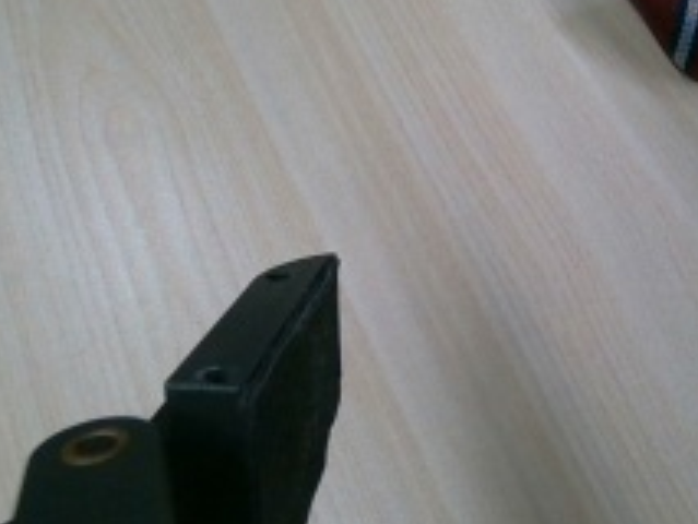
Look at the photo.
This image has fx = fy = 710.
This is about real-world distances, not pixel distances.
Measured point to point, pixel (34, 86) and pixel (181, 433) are 16.6 cm apart.
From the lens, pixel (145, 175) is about 19.7 cm away.
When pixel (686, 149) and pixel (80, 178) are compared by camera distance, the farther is pixel (80, 178).
